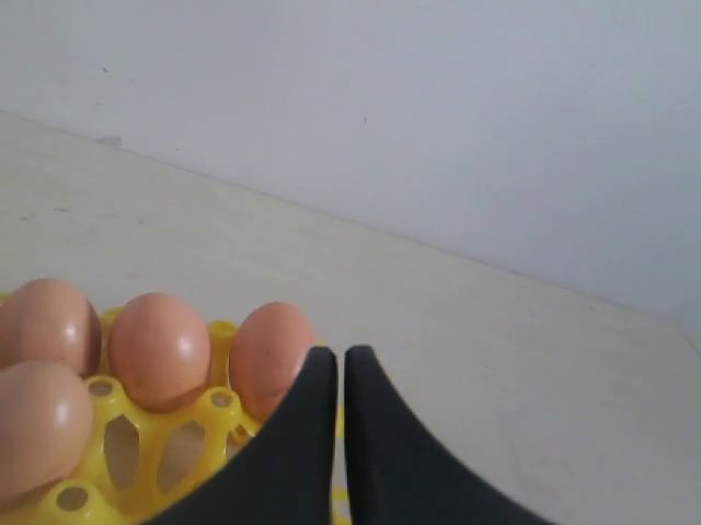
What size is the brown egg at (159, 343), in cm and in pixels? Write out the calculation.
Real size ~ 5.2 cm
Edges: (159, 293), (159, 411)
Size in pixels = 411 - 293 = 118 px
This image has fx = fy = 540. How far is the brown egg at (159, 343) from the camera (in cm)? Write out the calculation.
Distance = focal length * real size / size in pixels = 540 * 5.2 / 118 = 23.8 cm
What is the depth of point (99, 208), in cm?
41.0
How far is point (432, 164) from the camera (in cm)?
50.1
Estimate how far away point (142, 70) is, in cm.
46.2
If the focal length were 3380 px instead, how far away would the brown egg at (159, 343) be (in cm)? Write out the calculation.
Distance = focal length * real size / size in pixels = 3380 * 5.2 / 118 = 148.9 cm
